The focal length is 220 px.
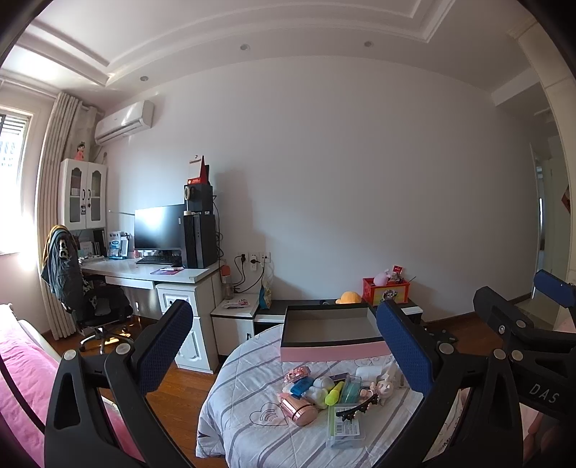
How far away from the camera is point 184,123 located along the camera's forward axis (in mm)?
1738

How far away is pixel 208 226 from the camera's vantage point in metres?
1.543

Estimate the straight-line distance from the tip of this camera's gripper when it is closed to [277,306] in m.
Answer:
1.553

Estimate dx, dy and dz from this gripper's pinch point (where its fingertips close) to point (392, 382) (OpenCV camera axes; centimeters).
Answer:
(22.5, 26.3, 20.8)

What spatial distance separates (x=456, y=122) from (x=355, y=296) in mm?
2033

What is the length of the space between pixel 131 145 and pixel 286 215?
5.961 ft

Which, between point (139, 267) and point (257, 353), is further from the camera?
point (139, 267)

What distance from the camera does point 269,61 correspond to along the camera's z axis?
64.43 inches

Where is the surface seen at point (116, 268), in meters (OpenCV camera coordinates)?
(-1.361, 0.255, 1.432)

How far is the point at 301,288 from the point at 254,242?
0.516m

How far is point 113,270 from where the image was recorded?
132.7cm

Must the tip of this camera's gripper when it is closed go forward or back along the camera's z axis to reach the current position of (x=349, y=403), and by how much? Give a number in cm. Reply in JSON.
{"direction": "forward", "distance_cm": 17.2}

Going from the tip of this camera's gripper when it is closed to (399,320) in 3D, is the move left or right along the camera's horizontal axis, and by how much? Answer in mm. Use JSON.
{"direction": "right", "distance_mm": 55}

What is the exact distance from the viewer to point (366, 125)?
1615mm

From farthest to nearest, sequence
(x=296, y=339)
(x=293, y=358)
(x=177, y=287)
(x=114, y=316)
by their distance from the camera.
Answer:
1. (x=114, y=316)
2. (x=177, y=287)
3. (x=296, y=339)
4. (x=293, y=358)

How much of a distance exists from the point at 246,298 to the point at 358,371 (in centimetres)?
135.4

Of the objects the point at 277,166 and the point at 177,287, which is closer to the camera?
the point at 177,287

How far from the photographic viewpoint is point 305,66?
63.60 inches

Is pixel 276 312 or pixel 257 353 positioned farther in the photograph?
pixel 276 312

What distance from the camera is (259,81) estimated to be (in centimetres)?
166.1

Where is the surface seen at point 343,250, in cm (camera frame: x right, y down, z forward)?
(47.6, 10.5, 168.4)

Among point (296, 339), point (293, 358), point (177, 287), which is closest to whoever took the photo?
point (293, 358)

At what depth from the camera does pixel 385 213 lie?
5.392 ft

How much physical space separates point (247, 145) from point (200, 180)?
20.26 inches

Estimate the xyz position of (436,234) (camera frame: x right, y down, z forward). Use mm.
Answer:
(1345, -21, 1610)

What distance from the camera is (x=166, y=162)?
1.769 m

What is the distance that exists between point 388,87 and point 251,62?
4.381ft
